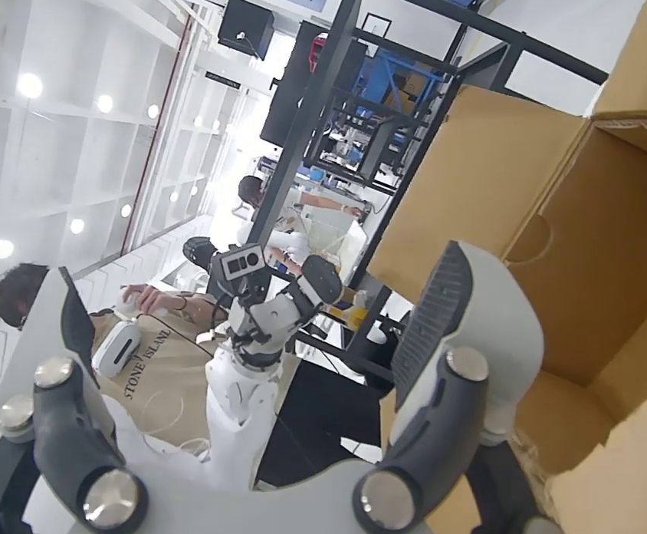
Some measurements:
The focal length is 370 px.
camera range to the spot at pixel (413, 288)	16.7 inches
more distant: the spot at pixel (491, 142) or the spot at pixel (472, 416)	The spot at pixel (491, 142)
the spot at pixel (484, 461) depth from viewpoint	3.4 inches
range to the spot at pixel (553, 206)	14.3 inches
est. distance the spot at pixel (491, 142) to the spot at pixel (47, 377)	16.0 inches
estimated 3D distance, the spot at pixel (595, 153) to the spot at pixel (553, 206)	2.3 inches
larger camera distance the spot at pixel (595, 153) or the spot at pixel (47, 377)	The spot at pixel (595, 153)
